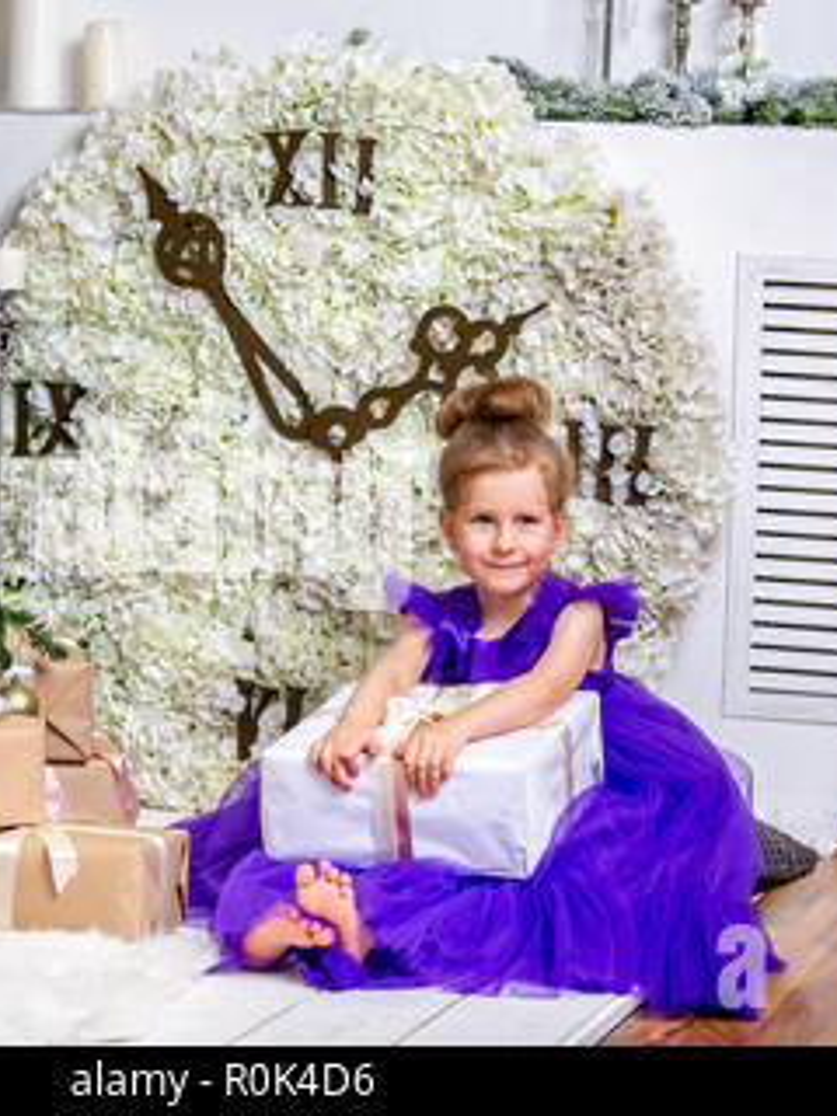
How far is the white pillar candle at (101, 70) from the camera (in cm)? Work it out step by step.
Opposite edges: (99, 19), (99, 110)
Physical size ≈ 20.1 cm
Apparent size = 110 - 19 = 91 px
Focal length ≈ 1970 px
Depth = focal length · physical size / apparent size = 1970 · 20.1 / 91 = 435.1 cm
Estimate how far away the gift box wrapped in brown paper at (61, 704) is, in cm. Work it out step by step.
Opposite edges: (66, 644), (78, 763)
Physical size ≈ 22.4 cm
Apparent size = √((78 - 66)² + (763 - 644)²) = 120 px
Depth = focal length · physical size / apparent size = 1970 · 22.4 / 120 = 367.7 cm
